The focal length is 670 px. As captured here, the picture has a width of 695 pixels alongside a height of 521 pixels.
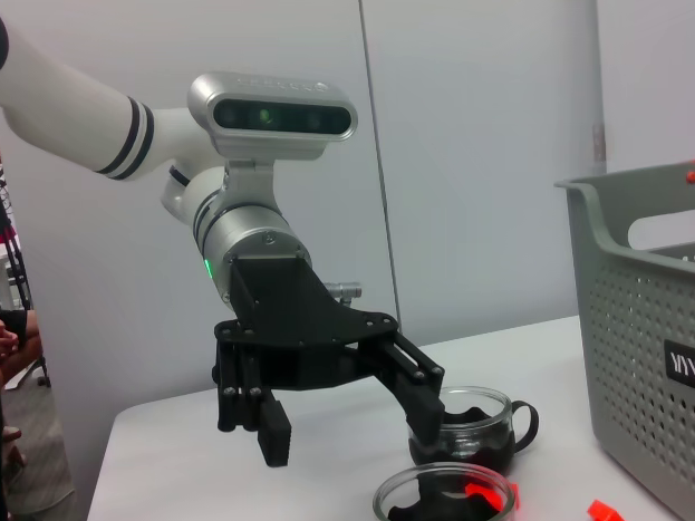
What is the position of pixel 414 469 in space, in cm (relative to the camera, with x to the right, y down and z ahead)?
(4.0, 12.3, 39.9)

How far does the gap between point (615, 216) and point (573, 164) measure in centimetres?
33.0

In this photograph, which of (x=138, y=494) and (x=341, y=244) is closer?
(x=138, y=494)

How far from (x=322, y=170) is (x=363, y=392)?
26.0 centimetres

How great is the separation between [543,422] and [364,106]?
0.406 meters

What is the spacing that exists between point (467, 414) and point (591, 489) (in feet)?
0.330

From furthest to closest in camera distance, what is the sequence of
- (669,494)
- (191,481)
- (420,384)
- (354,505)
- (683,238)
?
(683,238), (191,481), (354,505), (669,494), (420,384)

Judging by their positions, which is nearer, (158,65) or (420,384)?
(420,384)

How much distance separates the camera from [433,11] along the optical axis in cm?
76.8

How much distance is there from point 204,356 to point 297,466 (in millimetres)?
268

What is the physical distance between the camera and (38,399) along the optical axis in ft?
9.450

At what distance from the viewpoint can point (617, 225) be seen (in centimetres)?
50.5

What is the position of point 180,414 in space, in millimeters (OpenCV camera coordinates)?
(-166, 153, 676)

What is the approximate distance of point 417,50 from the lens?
30.41 inches

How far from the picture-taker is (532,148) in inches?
31.78

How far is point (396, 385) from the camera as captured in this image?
0.347m

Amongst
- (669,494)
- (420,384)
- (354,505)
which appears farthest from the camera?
(354,505)

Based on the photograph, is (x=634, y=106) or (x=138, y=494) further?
(x=634, y=106)

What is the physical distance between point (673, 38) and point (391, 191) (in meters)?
0.328

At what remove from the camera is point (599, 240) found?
41.5 cm

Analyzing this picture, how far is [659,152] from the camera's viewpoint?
71.6cm

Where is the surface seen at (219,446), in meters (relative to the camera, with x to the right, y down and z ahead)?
(-0.110, 0.160, 0.584)

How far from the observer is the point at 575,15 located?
2.585 feet
